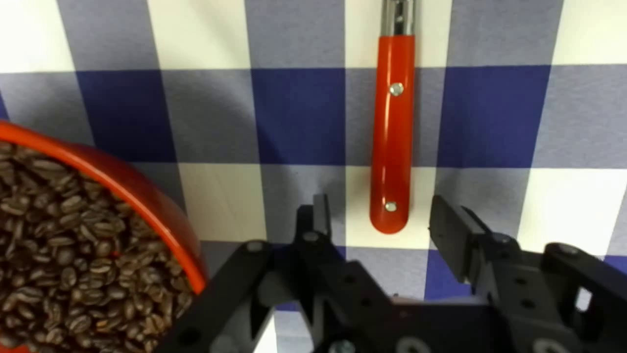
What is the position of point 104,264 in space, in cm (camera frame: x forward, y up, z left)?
(18.1, -4.4, 10.5)

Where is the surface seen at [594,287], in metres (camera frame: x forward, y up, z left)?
(0.105, -0.032, -0.082)

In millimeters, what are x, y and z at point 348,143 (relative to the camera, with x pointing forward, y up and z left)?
(165, 15, -16)

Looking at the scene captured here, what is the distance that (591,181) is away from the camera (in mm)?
161

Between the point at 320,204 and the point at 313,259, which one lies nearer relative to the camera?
the point at 313,259

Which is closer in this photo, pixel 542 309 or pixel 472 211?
pixel 542 309

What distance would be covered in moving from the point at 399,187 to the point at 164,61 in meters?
0.119

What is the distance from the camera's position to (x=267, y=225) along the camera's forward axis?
0.604 feet

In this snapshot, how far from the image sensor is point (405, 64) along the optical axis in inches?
5.65

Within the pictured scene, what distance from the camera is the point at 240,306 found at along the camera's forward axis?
0.091 m

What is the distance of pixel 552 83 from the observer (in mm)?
148

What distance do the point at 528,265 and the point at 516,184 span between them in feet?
0.192

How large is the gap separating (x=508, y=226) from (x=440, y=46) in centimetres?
9.2

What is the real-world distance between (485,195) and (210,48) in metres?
0.141

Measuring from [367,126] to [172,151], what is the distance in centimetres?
9.4

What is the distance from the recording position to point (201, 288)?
0.131m

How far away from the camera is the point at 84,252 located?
7.20 inches

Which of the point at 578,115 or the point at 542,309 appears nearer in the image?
the point at 542,309

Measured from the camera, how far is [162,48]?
0.515ft

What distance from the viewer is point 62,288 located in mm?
186

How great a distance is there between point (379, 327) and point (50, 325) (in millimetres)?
195

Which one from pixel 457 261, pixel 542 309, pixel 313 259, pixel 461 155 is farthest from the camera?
pixel 461 155

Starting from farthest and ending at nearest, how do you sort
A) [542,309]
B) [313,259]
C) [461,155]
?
1. [461,155]
2. [313,259]
3. [542,309]
